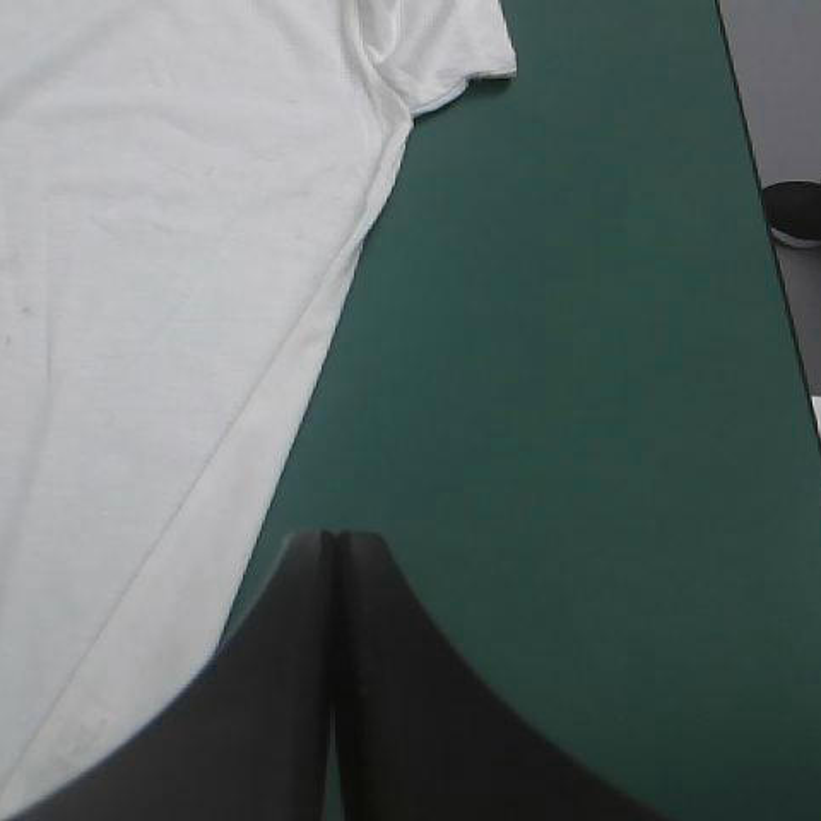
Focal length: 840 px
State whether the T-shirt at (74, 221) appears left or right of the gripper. Left.
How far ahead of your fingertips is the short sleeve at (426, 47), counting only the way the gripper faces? ~35.9 cm.
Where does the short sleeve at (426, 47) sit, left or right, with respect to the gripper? Right.
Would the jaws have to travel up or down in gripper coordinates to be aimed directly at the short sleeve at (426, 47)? Up.
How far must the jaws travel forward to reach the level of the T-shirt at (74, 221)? ~27.6 cm.
